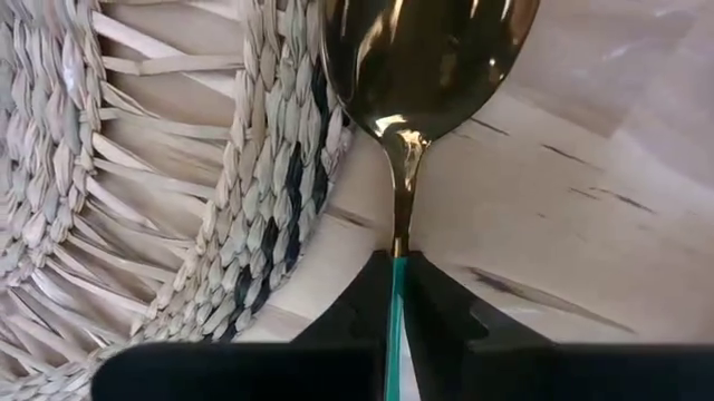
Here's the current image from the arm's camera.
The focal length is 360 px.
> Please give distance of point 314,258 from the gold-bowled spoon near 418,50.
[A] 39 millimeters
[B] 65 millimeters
[B]
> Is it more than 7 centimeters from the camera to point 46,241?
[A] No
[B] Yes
[B]
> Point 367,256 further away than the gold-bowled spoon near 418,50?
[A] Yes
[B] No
[A]
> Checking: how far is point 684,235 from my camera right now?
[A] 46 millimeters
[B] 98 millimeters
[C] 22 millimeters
[B]
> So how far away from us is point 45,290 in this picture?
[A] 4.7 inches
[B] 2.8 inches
[A]
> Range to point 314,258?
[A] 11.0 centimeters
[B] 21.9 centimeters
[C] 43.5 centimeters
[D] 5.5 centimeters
[A]
